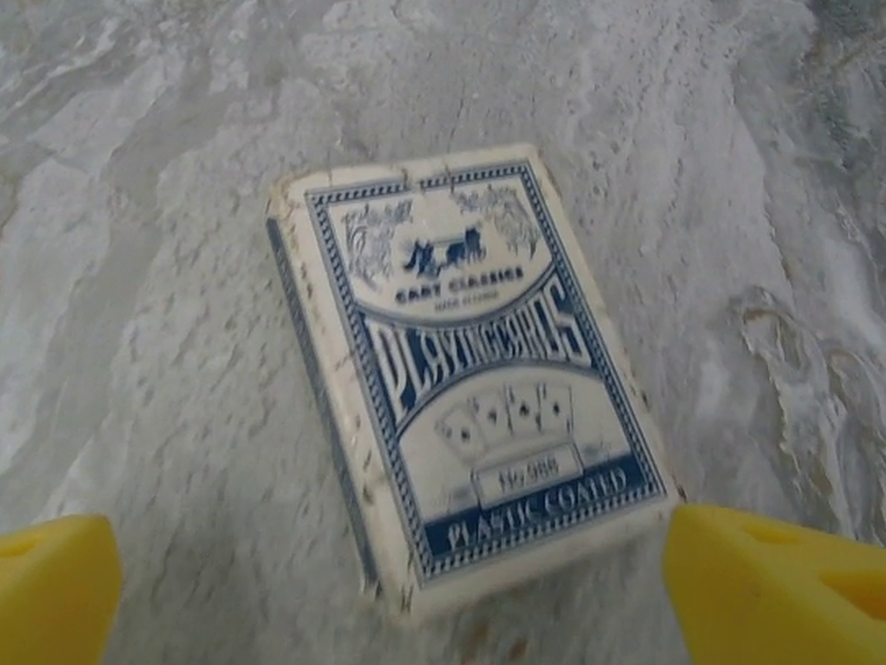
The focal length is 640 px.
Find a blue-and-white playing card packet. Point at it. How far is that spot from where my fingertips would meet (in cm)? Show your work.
Where the fingertips would meet: pixel (391, 541), depth ~ 9.3 cm
Blue-and-white playing card packet: pixel (497, 441), depth ~ 12.6 cm
Forward = object depth - fingertip depth = 12.6 - 9.3 = 3.3 cm
Right of the fingertips ~ 2.1 cm
Down from the fingertips ~ -0.7 cm
Total distance = sqrt(forward**2 + right**2 + down**2) = sqrt(3.3**2 + 2.1**2 + (-0.7)**2) = 4.0 cm
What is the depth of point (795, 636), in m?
0.066
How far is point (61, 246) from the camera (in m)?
0.138
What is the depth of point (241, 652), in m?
0.118
